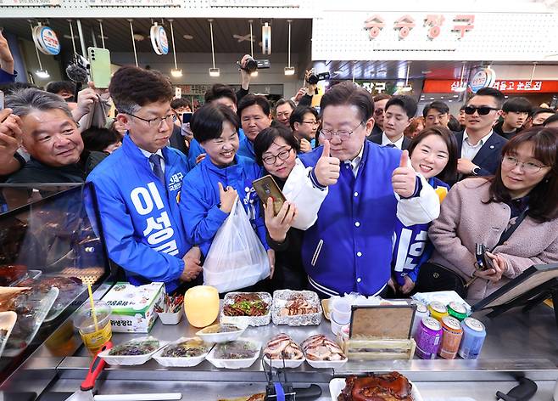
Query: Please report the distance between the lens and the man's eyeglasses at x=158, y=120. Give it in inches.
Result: 44.5 in
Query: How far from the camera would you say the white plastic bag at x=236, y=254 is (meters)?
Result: 1.263 m
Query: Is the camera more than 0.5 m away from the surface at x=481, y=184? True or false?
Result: true
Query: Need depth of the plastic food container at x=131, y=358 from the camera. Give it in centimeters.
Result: 80.1 cm
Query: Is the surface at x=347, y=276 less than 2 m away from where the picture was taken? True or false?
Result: true
